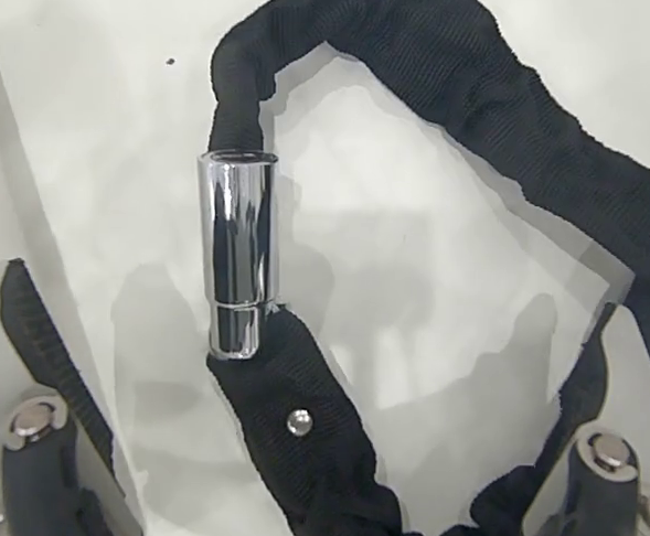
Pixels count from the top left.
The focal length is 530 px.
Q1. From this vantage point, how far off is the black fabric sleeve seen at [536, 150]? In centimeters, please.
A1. 14.1 centimeters.

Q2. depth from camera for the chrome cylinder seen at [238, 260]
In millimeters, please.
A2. 123 millimeters.

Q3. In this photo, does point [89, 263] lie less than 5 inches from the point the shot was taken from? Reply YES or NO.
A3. NO.

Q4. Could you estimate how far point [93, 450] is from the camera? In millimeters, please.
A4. 86 millimeters.

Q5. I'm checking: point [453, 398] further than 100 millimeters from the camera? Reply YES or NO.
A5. YES.

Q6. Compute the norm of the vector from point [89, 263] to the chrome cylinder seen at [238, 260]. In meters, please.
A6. 0.065 meters.

